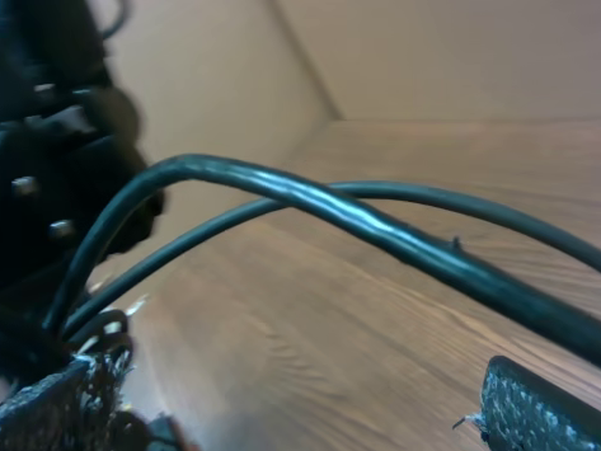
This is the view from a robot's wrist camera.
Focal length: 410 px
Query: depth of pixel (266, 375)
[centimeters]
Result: 59.7 cm
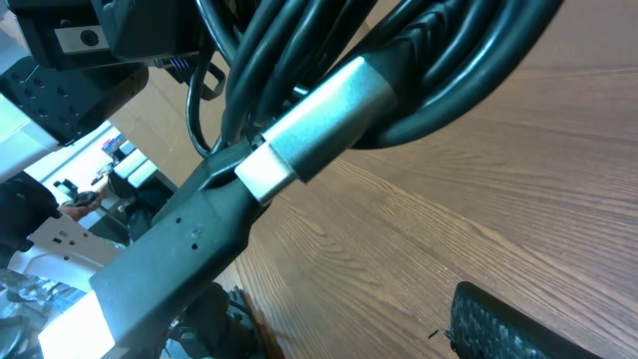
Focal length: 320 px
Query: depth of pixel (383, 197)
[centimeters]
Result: 62.9 cm
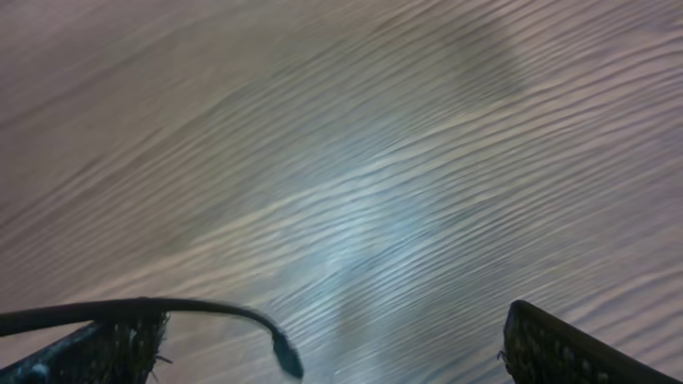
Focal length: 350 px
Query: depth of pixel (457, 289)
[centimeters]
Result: 25.7 cm
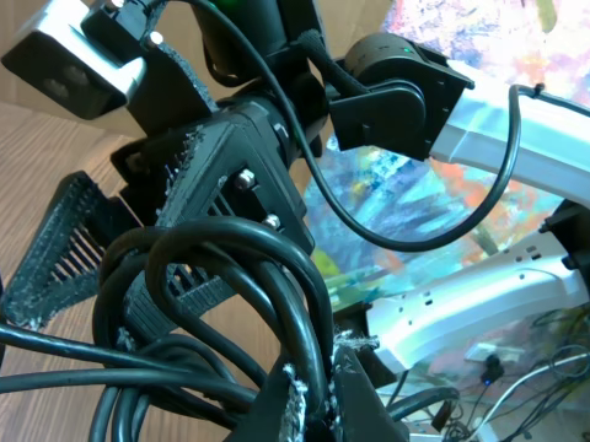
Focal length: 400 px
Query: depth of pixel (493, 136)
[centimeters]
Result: 25.0 cm
